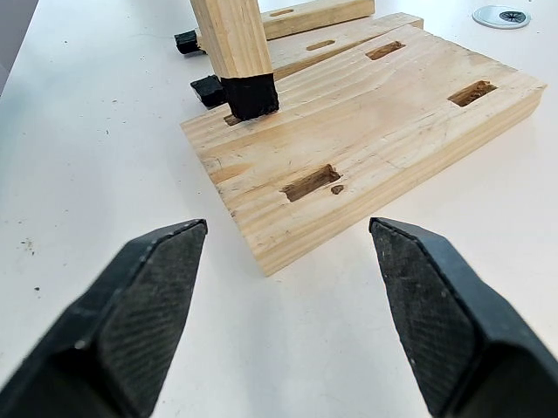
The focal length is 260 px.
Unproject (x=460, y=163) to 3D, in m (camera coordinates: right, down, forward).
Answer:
(0.124, -0.031, 0.180)

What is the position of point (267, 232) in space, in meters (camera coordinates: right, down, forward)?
(-0.006, 0.013, 0.140)

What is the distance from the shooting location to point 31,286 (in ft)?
0.57

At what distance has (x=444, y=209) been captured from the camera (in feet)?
0.53

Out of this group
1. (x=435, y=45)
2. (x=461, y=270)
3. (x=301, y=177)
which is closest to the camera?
(x=461, y=270)

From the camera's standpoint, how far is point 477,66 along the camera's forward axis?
0.20m

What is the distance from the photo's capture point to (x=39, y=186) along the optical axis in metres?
0.23

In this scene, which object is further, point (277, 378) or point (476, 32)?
point (476, 32)

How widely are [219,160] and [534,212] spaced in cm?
19.5

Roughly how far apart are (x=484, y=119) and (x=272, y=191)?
5.61 inches

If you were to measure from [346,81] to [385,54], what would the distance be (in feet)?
0.18

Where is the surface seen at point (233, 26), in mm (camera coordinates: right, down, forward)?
(-26, -106, 159)

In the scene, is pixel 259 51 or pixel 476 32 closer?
pixel 259 51

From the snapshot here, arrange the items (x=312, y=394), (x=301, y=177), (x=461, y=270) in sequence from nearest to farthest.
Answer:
(x=461, y=270) < (x=312, y=394) < (x=301, y=177)

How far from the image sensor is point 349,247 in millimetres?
157

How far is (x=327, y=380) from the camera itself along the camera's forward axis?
12.1 centimetres

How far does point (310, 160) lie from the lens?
16.5 cm

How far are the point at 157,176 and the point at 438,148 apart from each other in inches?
7.97

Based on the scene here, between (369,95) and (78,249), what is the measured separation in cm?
23.3

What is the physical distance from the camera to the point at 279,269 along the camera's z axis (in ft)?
0.50

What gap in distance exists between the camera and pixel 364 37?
258 mm

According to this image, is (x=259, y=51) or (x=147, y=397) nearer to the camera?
(x=147, y=397)

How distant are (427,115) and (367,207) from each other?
7.7cm
